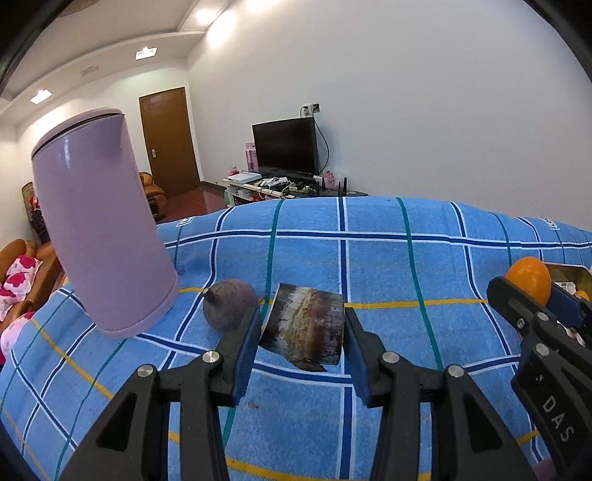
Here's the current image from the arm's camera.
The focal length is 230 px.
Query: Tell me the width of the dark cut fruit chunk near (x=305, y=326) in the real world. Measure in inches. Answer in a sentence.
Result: To grasp the dark cut fruit chunk near (x=305, y=326), the gripper must open about 1.4 inches.
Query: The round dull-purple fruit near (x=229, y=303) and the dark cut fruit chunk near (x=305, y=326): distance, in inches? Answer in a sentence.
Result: The distance separating the round dull-purple fruit near (x=229, y=303) and the dark cut fruit chunk near (x=305, y=326) is roughly 3.9 inches.
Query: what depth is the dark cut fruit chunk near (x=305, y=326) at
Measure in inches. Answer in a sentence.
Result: The estimated depth of the dark cut fruit chunk near (x=305, y=326) from the camera is 3.7 inches.
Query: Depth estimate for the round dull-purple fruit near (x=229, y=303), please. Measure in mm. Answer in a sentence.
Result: Measured from the camera, the round dull-purple fruit near (x=229, y=303) is 173 millimetres away.
